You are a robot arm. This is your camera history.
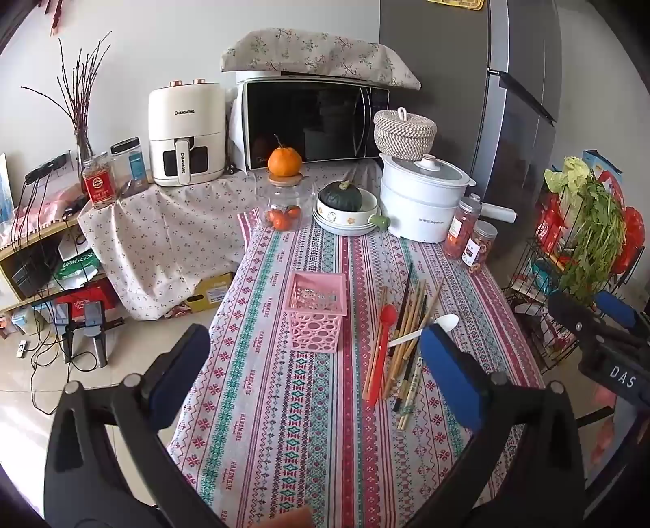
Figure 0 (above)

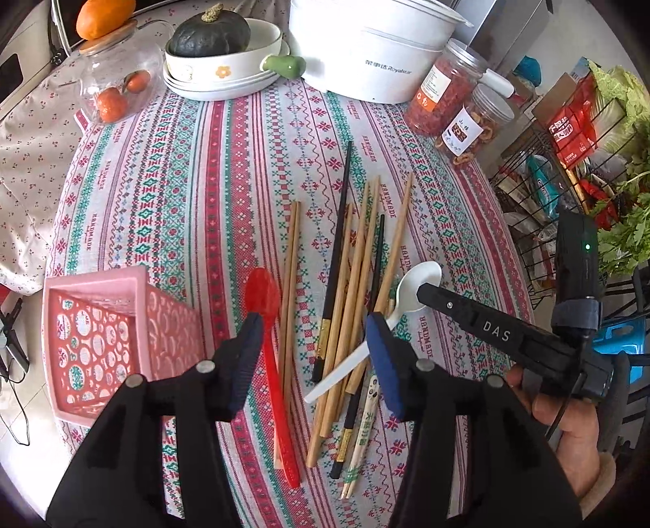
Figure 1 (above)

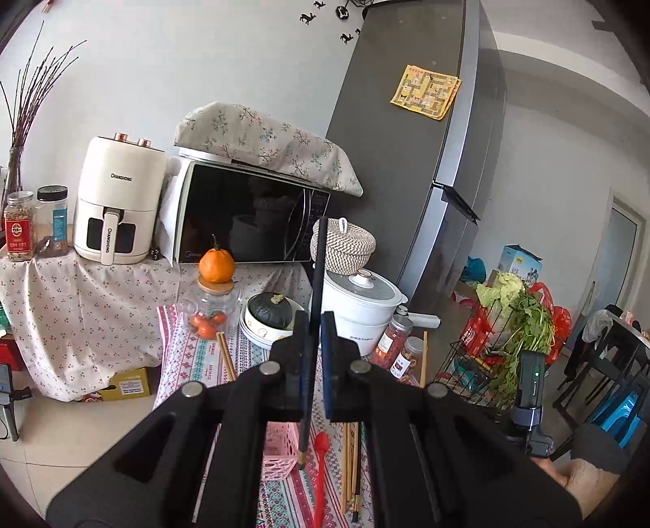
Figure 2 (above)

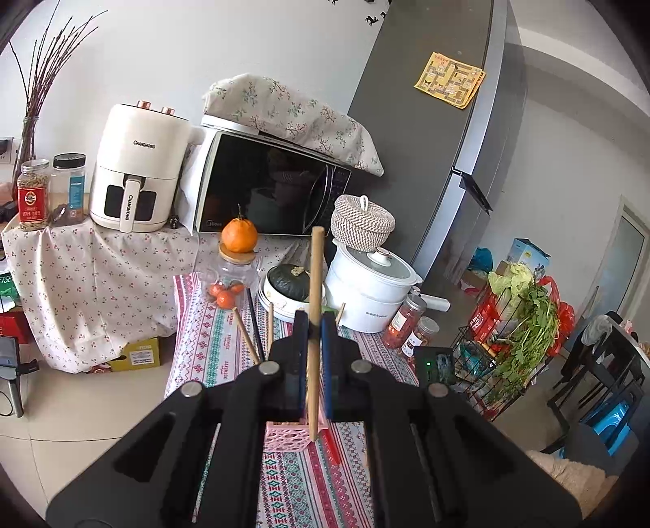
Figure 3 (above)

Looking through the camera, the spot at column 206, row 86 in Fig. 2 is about 0.639 meters away.
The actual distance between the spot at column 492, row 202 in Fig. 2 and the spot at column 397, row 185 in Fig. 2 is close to 2.409 meters.
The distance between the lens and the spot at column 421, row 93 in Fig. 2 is 0.691 meters.
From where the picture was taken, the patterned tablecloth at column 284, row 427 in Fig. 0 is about 0.257 meters away.
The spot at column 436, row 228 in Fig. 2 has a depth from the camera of 0.709 meters.
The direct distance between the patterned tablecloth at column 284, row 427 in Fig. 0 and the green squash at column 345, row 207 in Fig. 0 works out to 0.455 meters.
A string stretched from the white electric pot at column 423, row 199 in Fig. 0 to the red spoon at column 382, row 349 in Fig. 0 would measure 0.339 meters.
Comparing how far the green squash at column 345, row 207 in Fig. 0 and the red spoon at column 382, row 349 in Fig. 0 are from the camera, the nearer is the red spoon.
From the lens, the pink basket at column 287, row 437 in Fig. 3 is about 0.256 meters away.
